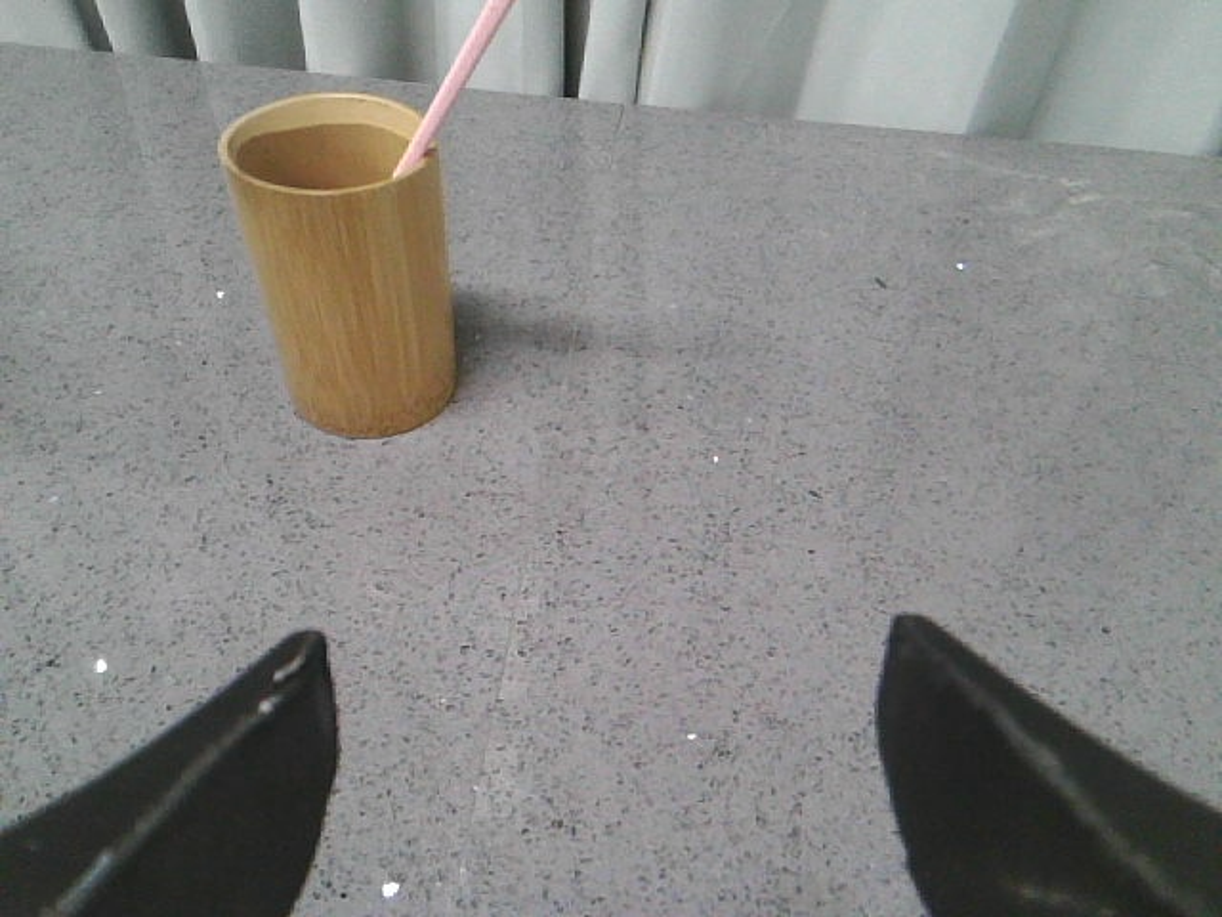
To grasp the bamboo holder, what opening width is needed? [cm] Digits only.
7.5
